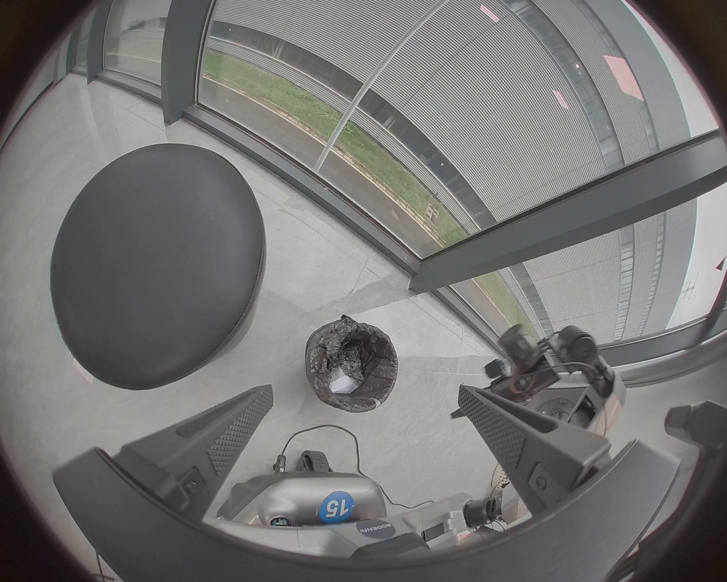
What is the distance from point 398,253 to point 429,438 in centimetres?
88.9

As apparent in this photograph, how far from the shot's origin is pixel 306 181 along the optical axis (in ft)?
2.230

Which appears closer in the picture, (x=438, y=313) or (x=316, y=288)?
(x=316, y=288)

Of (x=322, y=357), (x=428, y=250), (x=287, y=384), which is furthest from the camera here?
(x=428, y=250)

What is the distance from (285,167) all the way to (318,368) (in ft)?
2.362

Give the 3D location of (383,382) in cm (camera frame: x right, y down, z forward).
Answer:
(4.7, 22.4, 45.9)

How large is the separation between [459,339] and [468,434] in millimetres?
616

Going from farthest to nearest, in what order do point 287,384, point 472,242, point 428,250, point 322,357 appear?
point 428,250 > point 472,242 > point 287,384 > point 322,357

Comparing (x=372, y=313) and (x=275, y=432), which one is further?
(x=372, y=313)

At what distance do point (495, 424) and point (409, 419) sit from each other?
2.789 feet

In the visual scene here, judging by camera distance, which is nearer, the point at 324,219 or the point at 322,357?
the point at 322,357

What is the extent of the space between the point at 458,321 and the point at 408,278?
46.3 centimetres

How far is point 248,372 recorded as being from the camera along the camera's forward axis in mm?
483

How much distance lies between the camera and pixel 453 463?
836 millimetres

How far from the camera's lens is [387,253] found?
85.8 cm

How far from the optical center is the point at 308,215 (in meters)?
0.686

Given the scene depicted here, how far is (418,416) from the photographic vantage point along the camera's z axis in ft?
2.523

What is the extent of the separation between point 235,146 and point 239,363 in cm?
77.2

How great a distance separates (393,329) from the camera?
2.594 ft

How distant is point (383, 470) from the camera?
61.6 cm

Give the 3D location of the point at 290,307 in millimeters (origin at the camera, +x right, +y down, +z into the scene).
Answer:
(-230, 48, 589)

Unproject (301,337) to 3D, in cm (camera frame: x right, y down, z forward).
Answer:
(-19.4, 13.9, 58.9)

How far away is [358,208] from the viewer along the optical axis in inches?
31.43
